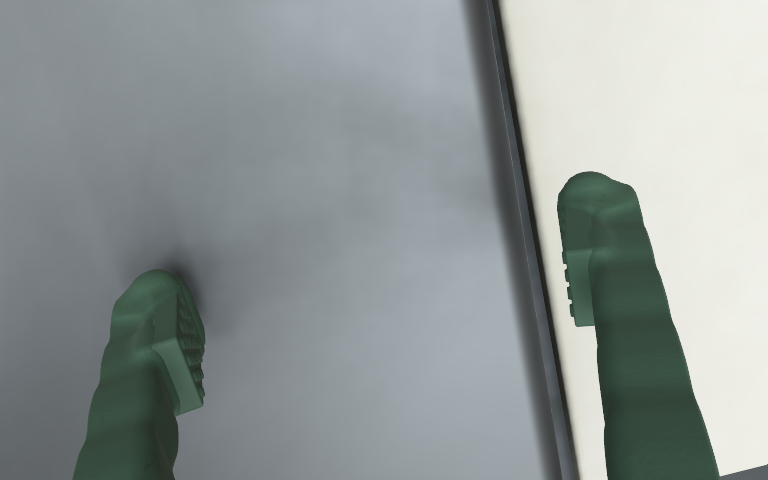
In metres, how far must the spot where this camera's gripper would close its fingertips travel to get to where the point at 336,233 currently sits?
0.014

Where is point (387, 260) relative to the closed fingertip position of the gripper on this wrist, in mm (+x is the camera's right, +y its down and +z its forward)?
(3, 0, 7)

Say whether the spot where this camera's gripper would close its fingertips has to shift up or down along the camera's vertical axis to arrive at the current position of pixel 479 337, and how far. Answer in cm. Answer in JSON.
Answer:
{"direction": "down", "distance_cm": 2.3}

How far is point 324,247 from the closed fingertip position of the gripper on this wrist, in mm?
15

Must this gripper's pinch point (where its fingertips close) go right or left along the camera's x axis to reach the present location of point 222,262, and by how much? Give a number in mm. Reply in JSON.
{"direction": "left", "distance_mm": 42}

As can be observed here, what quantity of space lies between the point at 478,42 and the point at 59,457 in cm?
16.8

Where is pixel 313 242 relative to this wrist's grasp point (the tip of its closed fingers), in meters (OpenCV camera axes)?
(-0.017, -0.005, 0.004)

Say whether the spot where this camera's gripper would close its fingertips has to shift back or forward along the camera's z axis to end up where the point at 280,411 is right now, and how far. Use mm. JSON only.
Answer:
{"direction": "forward", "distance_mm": 20}

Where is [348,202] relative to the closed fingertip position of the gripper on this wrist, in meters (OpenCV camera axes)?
(-0.007, -0.016, 0.001)

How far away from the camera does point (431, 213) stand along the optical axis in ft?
0.582

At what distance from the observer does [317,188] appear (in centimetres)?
17.3

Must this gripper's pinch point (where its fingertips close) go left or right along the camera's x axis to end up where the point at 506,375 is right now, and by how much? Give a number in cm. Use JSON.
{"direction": "right", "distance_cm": 3.9}

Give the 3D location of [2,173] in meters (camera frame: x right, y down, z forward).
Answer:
(-0.097, -0.017, 0.165)

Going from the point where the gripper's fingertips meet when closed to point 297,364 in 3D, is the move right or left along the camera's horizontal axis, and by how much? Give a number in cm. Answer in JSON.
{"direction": "left", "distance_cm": 2.3}

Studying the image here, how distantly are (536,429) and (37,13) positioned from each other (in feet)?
0.586

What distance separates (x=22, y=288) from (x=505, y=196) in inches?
5.24

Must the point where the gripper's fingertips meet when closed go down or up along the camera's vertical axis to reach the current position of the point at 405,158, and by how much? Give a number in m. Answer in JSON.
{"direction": "up", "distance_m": 0.028}

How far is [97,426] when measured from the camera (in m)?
0.114

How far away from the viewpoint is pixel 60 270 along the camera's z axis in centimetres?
17.5

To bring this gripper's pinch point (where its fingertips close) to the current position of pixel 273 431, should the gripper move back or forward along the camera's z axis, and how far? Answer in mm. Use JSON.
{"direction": "forward", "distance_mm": 22}
